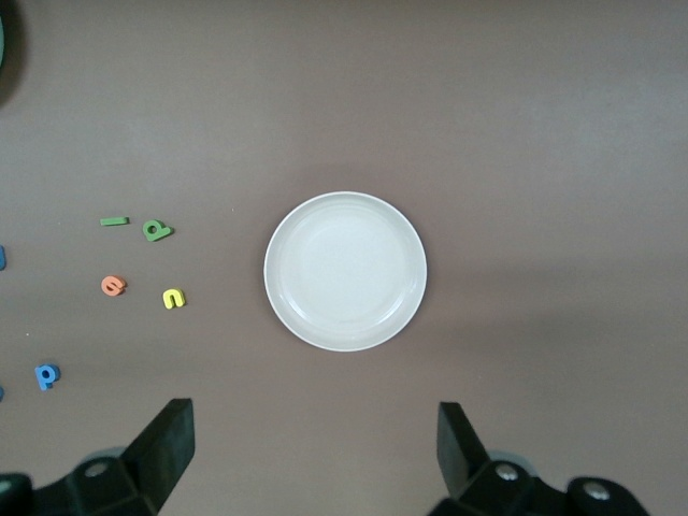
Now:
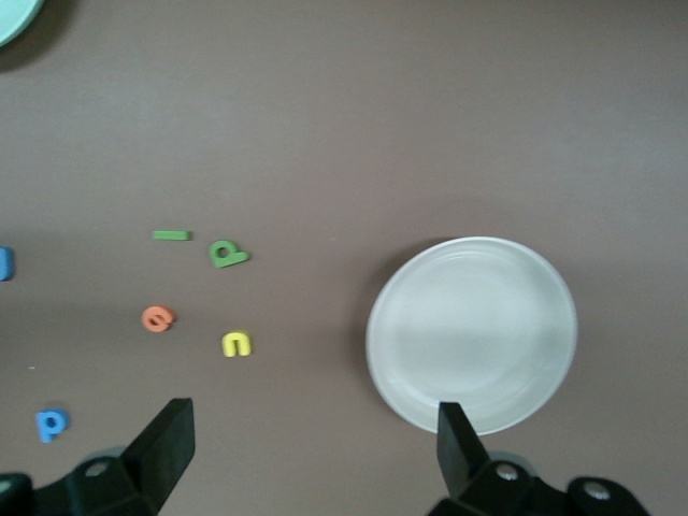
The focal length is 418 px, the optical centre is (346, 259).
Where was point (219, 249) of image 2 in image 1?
[150, 227]
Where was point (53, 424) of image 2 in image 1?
[47, 375]
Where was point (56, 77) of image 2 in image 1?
[17, 116]
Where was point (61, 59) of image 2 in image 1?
[19, 103]
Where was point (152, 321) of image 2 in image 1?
[108, 288]
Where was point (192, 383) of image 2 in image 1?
[146, 332]
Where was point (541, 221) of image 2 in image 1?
[390, 176]
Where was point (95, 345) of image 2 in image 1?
[70, 311]
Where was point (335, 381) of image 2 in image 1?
[252, 319]
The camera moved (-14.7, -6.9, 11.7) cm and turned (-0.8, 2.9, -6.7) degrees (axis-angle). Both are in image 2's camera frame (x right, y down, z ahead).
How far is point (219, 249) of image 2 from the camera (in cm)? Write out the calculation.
Same point in image 1: (150, 227)
Lens distortion: small
Without the rotation = (150, 227) rotated by (0.8, -2.9, 6.7) degrees = (129, 196)
Disparity in x = 129 − 219 = -90 px
Pixels from centre = 129 − 346 = -217 px
Depth = (focal length × move right − pixels from centre × move ahead) / disparity = (418 × (-14.7) − (-217) × 11.7) / (-90) = (-6144.6 − (-2538.9)) / (-90) = -3605.7 / (-90) = 40.1 cm
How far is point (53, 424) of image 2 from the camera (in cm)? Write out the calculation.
Same point in image 1: (47, 375)
Lens distortion: small
Without the rotation = (47, 375) rotated by (0.8, -2.9, 6.7) degrees = (3, 335)
Disparity in y = 335 − 424 = -89 px
Pixels from centre = 335 − 259 = 76 px
Depth = (focal length × move down − pixels from centre × move ahead) / disparity = (418 × (-6.9) − 76 × 11.7) / (-89) = (-2884.2 − 889.2) / (-89) = -3773.4 / (-89) = 42.4 cm
